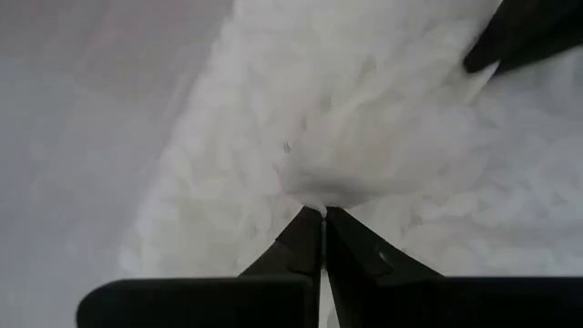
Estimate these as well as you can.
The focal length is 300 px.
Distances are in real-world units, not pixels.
The Euclidean distance from the spot at (255, 181) to the spot at (89, 96) measures 12cm.
The Euclidean distance from the spot at (25, 33) to the spot at (87, 99) measures 6cm.
The Euclidean distance from the spot at (186, 39) to the spot at (340, 165) measures 12cm.
The range from the camera to the spot at (340, 165) is 17cm.
The z-distance from the camera to the spot at (255, 181) is 18cm.
